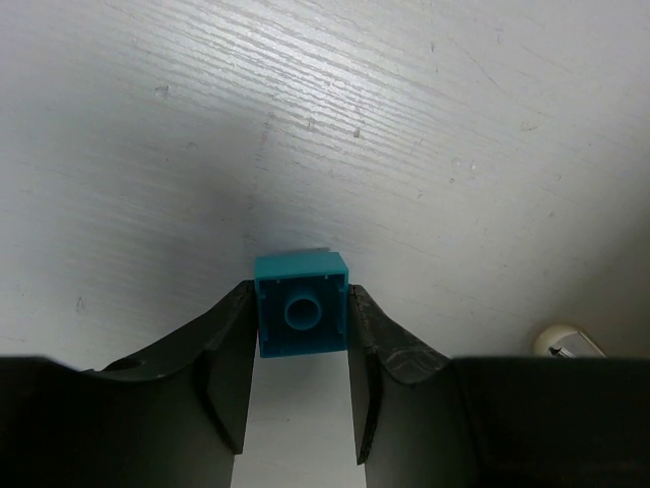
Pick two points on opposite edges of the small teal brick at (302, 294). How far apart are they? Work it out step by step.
Actual size ≈ 3.7 cm
Opposite edges: (299, 252), (307, 352)
Size in pixels = √((307 - 299)² + (352 - 252)²) = 100 px
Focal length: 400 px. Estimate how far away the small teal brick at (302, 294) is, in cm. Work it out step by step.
Distance = focal length · actual size / size in pixels = 400 · 3.7 / 100 = 14.8 cm
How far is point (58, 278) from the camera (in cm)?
14.2
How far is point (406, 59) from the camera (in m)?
0.140
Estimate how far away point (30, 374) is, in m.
0.036
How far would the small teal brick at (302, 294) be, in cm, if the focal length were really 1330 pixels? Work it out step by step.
Distance = focal length · actual size / size in pixels = 1330 · 3.7 / 100 = 49.2 cm
